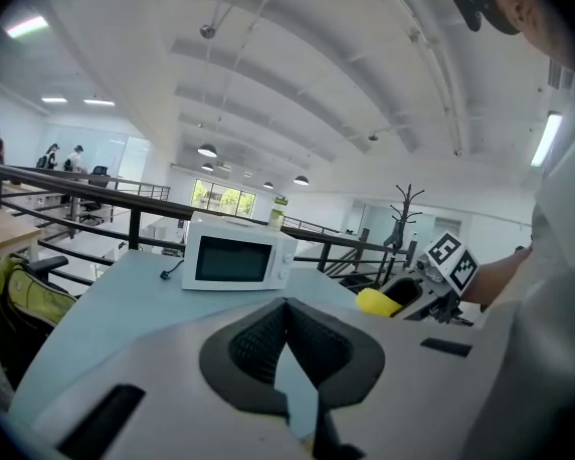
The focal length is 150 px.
What is the depth value of the spot at (230, 86) (feet)?
Answer: It's about 8.6 feet away.
The corn cob @ (377, 300) is how far from the camera (feet)?
Answer: 0.7 feet or so.
Checking: how far is the spot at (224, 109) from my camera right now (feet)?
Answer: Roughly 10.7 feet.
How big is the depth gap between the spot at (279, 165) and the spot at (413, 225) (feet)?
Answer: By about 7.6 feet.
Okay, how far behind the spot at (216, 92) does the spot at (193, 156) sit (feet)?
Answer: The gap is 8.7 feet.
More than 8.9 feet between the camera and the spot at (214, 126)? Write 1 for yes and 0 for no.
Answer: 1
So how far is the corn cob @ (377, 300) from the spot at (413, 225) (feet)?
Answer: Just about 17.7 feet.
